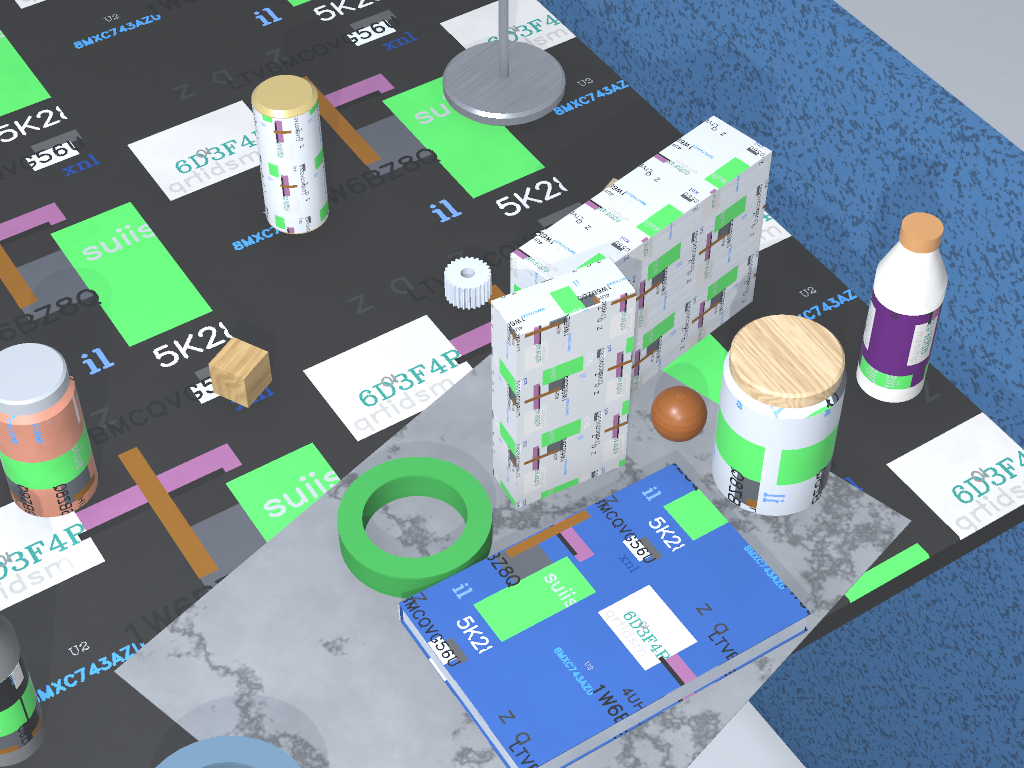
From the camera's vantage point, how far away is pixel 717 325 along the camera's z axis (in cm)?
153.2

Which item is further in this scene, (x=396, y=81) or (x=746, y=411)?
(x=396, y=81)

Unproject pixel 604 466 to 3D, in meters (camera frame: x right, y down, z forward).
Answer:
(0.069, 0.062, 1.427)

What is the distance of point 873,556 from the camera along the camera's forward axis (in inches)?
54.35

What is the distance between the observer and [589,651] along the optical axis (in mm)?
1300

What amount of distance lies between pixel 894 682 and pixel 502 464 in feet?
2.539

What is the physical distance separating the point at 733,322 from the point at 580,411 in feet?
0.752

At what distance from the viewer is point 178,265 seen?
158.6 cm

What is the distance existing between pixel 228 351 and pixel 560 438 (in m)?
0.280

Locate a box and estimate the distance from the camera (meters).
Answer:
[561,380], 1.329 meters

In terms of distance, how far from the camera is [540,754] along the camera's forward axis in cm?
124.6

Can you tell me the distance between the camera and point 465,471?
55.25 inches

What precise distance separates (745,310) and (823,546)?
0.801ft

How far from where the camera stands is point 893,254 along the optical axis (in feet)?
4.592

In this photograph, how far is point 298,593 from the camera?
1359 mm

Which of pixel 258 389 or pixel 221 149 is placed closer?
pixel 258 389

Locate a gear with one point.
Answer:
[467,283]

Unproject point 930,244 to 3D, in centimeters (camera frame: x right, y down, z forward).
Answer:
(30.1, -10.0, 137.4)

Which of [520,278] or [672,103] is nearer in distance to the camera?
[520,278]
